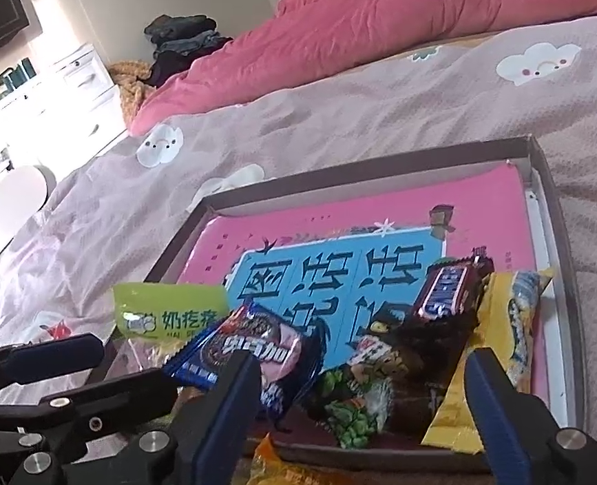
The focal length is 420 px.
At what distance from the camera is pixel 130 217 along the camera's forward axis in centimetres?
50.1

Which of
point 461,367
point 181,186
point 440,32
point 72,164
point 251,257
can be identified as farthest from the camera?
point 72,164

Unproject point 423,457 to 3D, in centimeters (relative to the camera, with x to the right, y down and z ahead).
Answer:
(4.6, 8.3, 14.2)

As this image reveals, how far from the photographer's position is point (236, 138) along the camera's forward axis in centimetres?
53.2

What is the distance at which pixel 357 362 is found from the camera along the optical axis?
0.185 metres

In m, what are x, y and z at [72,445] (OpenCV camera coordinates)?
(-0.071, 0.060, 0.104)

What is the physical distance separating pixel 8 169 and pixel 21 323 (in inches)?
46.81

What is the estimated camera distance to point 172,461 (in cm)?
7.5

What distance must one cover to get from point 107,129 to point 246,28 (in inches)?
70.31

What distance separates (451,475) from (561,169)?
223 mm

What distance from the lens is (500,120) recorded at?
1.030 ft

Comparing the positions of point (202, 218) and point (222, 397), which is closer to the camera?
point (222, 397)

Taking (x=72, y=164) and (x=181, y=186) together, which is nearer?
(x=181, y=186)

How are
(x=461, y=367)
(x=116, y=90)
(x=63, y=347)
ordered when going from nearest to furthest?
1. (x=461, y=367)
2. (x=63, y=347)
3. (x=116, y=90)

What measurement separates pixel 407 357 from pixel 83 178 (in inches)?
25.07

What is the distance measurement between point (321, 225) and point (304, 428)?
0.601 ft

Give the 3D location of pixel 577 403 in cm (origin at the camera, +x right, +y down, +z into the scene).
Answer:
(10.7, 6.4, 13.0)

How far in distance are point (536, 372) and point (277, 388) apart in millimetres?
118

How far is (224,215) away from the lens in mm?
405

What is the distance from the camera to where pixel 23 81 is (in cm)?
133.0

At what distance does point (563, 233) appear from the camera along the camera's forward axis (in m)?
0.186

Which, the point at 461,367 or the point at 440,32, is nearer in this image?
the point at 461,367

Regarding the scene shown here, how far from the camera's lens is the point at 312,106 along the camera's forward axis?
0.523 metres
